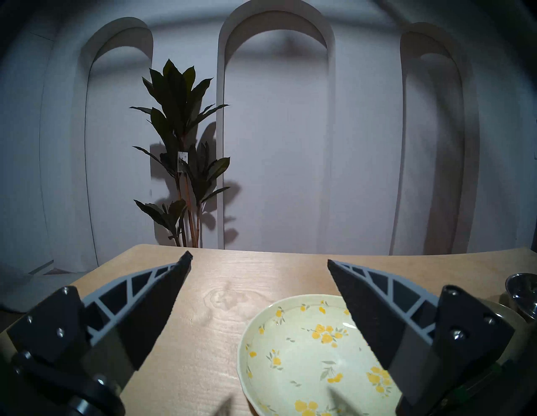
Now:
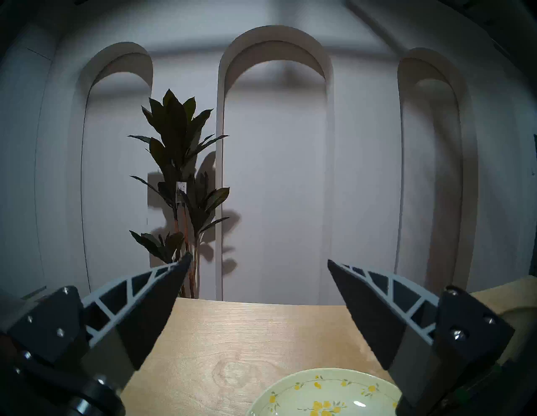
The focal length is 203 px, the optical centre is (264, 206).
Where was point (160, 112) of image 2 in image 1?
[161, 83]
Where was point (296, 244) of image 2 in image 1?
[295, 215]
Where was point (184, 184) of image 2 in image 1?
[185, 154]
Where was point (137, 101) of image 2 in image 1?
[138, 73]
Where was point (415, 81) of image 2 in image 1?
[418, 55]
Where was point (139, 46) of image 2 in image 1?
[139, 21]
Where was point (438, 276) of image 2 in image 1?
[435, 251]
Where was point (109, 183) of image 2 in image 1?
[112, 156]
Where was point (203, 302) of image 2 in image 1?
[201, 250]
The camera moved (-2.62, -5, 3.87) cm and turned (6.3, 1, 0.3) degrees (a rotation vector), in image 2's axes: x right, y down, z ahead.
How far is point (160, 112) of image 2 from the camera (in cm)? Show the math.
Match in image 1: (161, 83)
Lens distortion: too large to triangulate
Depth by eye ≈ 99.5 cm
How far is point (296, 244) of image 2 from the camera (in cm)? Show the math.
Match in image 1: (295, 215)
Lens distortion: small
Without the rotation = (295, 215) rotated by (-6.3, -1, -0.3) degrees = (292, 237)
Parallax in y = 237 - 244 = -7 px, too small to triangulate
Depth by eye ≈ 157.1 cm
